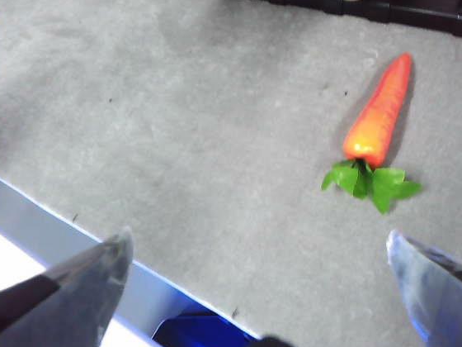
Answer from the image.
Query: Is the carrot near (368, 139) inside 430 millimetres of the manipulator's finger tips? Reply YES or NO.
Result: YES.
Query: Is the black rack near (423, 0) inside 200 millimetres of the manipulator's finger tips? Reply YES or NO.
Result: NO.
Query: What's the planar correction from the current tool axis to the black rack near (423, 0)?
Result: 180 millimetres right; 97 millimetres up.
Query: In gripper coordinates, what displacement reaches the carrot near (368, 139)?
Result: 94 millimetres right; 24 millimetres down; 206 millimetres forward.
